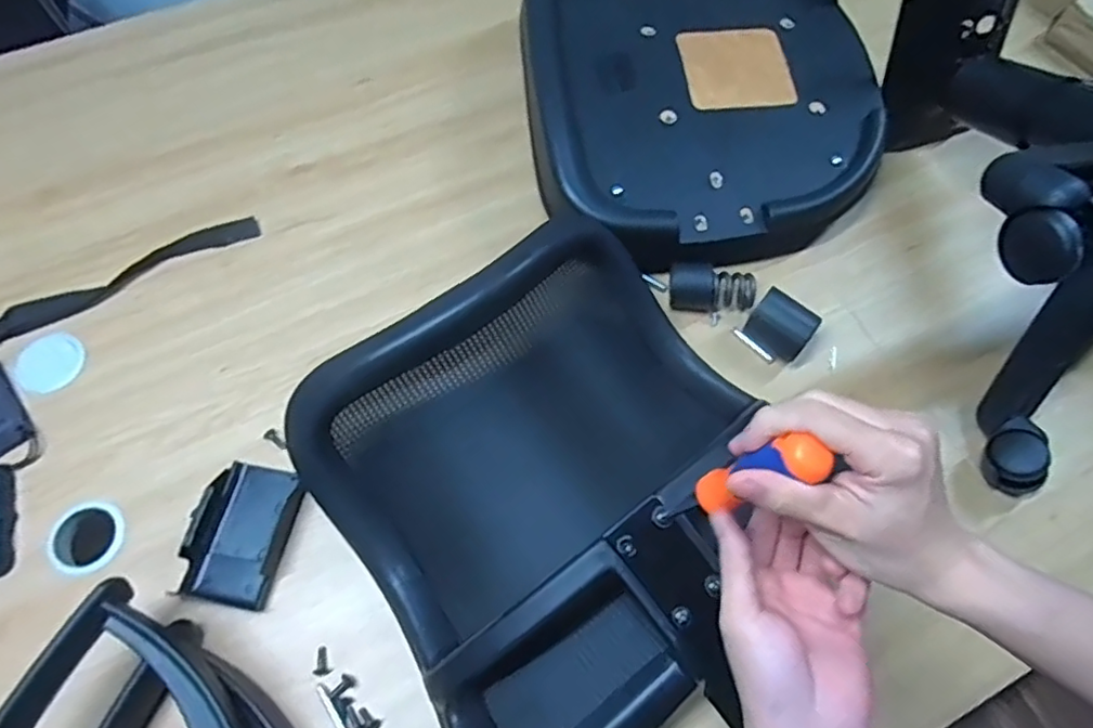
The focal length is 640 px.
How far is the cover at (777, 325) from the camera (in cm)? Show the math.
Edge pixels: (799, 302), (757, 355)
True size across the view ~ 7.1 cm
Size in the image = sqrt((799 - 757)**2 + (355 - 302)**2) = 68 px
Depth = focal length * true size / size in the image = 640 * 7.1 / 68 = 66.8 cm
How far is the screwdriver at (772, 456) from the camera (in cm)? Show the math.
Edge pixels: (659, 515), (838, 462)
True size across the view ~ 11.6 cm
Size in the image = sqrt((838 - 659)**2 + (515 - 462)**2) = 187 px
Depth = focal length * true size / size in the image = 640 * 11.6 / 187 = 39.7 cm
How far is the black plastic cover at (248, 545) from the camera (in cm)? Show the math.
Edge pixels: (261, 466), (214, 602)
True size across the view ~ 13.3 cm
Size in the image = sqrt((261 - 214)**2 + (602 - 466)**2) = 144 px
Depth = focal length * true size / size in the image = 640 * 13.3 / 144 = 59.1 cm
